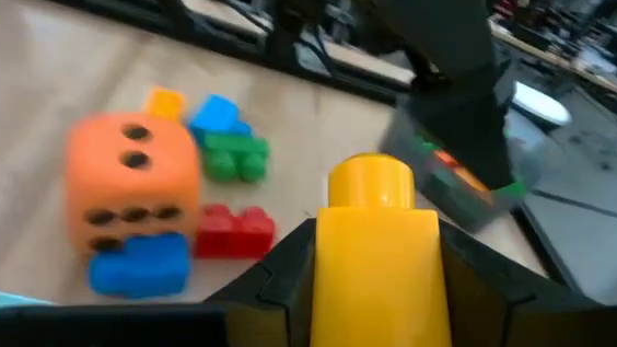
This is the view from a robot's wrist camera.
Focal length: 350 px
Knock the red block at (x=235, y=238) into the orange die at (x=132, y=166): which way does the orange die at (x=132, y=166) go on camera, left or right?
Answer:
Left
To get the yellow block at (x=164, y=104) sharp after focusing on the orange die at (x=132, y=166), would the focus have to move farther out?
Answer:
Yes
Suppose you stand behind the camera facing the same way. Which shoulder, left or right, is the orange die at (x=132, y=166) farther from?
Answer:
Right
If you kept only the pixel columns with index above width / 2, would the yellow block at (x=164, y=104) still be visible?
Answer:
No
